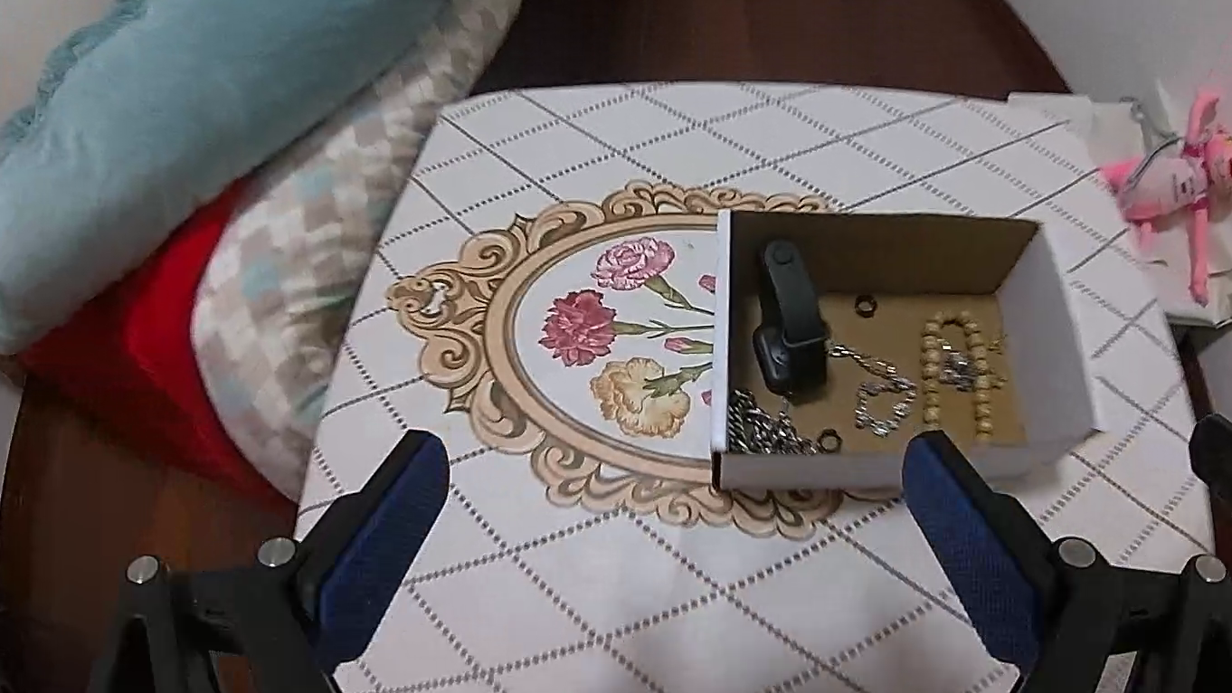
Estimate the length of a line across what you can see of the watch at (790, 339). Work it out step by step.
Physical span ≈ 7.6 cm
Endpoints: (788, 395), (794, 244)
Span in the image = √((794 - 788)² + (395 - 244)²) = 151 px
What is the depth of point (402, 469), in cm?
9.1
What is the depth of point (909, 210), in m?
0.348
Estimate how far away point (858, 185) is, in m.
0.361
